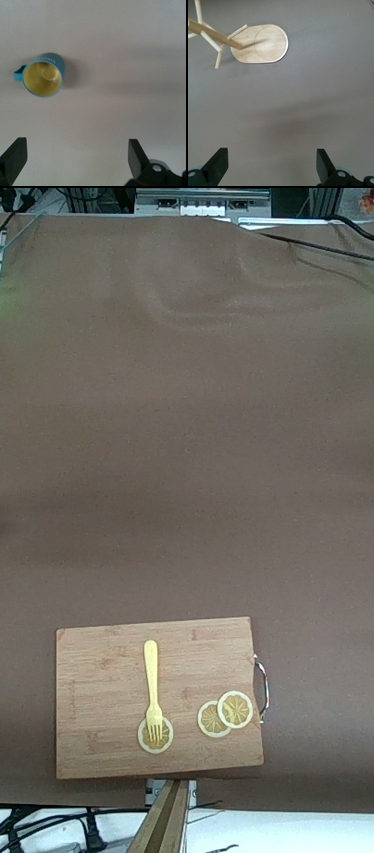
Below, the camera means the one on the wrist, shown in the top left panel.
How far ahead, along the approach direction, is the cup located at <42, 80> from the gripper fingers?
Roughly 28.6 centimeters ahead of the tips.

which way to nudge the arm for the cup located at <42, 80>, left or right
That's left.

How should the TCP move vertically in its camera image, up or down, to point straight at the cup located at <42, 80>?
Up.

